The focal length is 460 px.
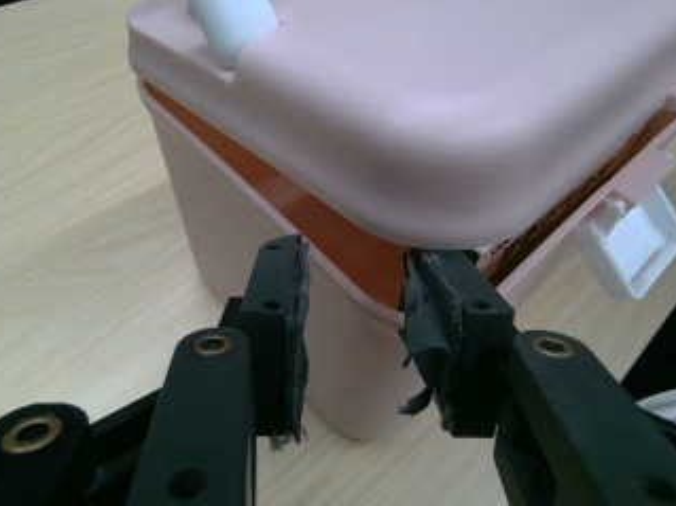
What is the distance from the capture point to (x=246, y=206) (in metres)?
0.151

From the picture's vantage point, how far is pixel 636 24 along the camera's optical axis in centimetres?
11.4

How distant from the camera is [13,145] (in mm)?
318

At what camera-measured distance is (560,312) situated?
0.901ft

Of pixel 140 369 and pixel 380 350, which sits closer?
pixel 380 350

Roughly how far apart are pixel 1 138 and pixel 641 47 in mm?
383

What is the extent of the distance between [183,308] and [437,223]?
0.648ft

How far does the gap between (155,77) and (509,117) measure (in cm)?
12.3

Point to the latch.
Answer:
(638, 242)

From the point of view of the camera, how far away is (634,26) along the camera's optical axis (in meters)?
0.113

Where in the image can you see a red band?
[346,246]

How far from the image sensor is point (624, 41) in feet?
0.345

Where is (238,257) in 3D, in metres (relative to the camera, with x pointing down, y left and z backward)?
(0.002, 0.042, -0.190)

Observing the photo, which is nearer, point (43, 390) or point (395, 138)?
point (395, 138)

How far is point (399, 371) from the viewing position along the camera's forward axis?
14.1 cm

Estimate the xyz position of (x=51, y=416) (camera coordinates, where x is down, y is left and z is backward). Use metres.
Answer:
(0.022, 0.038, -0.059)

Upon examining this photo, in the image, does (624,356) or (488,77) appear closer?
(488,77)

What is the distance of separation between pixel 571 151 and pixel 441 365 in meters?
0.054

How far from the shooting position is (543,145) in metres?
0.089
